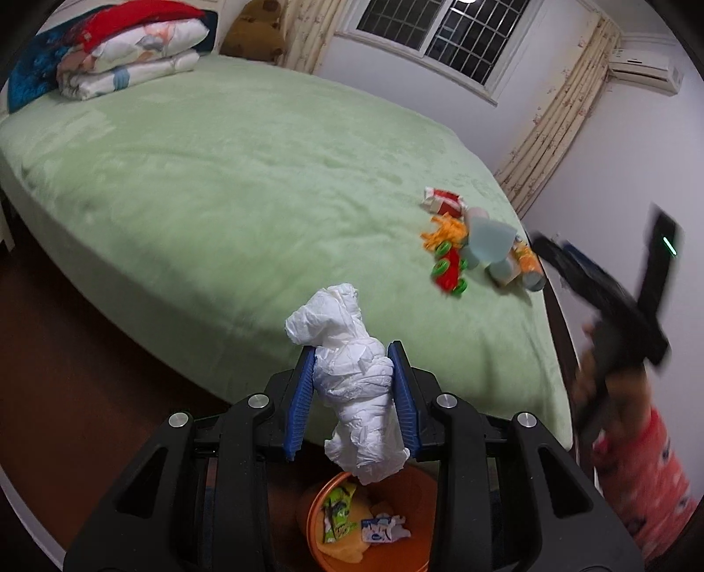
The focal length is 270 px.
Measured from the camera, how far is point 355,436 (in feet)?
0.306

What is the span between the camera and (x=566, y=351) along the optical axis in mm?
1185

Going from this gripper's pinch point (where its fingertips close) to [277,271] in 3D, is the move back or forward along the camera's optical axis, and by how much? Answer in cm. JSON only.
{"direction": "forward", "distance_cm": 9.2}

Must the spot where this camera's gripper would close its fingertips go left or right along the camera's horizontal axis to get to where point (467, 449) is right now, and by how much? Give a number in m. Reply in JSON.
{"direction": "right", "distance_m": 0.028}

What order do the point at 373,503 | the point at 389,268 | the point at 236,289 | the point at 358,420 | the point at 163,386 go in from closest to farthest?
the point at 358,420 → the point at 236,289 → the point at 389,268 → the point at 373,503 → the point at 163,386

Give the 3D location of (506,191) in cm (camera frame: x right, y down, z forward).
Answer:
(135.2, -84.6, 202.5)

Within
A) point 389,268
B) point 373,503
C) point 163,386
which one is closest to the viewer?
point 389,268

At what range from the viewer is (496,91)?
62.27 inches

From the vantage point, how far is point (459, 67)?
170.5 cm

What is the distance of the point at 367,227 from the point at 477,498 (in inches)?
11.34

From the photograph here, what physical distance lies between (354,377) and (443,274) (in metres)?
0.213

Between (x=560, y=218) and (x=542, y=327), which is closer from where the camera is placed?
(x=542, y=327)

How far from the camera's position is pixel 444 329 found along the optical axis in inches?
9.49

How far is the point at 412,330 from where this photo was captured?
0.752 ft

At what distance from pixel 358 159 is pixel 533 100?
226.2cm

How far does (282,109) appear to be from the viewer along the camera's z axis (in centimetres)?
56.5

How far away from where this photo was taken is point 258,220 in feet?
0.818

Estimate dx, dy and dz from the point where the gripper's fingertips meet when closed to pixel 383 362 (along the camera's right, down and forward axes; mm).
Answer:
(12, -6, -30)

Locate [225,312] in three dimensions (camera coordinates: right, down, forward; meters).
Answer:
(-0.109, 0.022, 0.211)

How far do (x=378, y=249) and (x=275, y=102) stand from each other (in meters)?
0.622

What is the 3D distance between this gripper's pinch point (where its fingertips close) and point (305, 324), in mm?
35

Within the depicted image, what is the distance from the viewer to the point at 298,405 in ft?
0.256

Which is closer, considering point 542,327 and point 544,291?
point 542,327

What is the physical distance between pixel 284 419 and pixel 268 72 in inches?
61.18

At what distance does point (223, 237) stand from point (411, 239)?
21.3 cm

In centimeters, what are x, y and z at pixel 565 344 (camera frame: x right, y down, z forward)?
(125.3, 34.2, 121.8)
